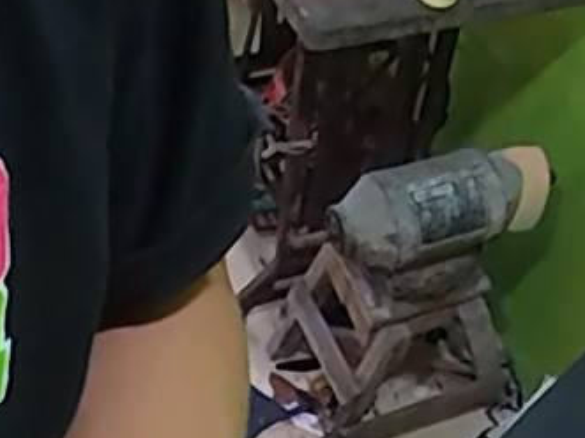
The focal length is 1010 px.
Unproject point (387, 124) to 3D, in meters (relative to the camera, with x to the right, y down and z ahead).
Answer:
(0.149, -0.147, 1.577)

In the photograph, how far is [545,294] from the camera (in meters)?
1.574

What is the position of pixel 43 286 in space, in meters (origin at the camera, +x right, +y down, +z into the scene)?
(-0.061, 0.017, 0.247)

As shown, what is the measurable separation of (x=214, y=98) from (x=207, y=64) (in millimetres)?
11

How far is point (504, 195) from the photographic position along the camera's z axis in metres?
1.292

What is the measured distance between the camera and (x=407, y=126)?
5.192 ft

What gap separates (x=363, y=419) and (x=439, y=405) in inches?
6.28

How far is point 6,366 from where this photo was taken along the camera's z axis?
0.245 meters

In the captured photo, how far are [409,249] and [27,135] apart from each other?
1.032 m

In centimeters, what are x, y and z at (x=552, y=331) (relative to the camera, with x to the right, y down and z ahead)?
(40.5, 17.5, 157.0)

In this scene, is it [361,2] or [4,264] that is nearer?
[4,264]

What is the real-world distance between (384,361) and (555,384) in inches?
25.05

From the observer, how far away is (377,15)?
116.8cm

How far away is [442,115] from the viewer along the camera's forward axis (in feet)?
5.400

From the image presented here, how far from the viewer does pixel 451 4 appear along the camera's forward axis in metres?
1.166

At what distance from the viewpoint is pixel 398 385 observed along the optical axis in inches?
63.99

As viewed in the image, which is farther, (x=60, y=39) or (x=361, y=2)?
(x=361, y=2)

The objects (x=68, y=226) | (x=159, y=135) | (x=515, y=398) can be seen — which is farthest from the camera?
(x=515, y=398)

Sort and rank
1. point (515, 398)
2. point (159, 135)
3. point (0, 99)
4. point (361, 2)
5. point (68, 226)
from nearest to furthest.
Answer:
point (0, 99) → point (68, 226) → point (159, 135) → point (361, 2) → point (515, 398)

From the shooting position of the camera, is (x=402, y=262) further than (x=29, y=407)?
Yes

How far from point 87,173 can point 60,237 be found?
0.056 ft

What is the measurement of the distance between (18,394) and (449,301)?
112.5cm

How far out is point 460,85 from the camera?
1.666 m
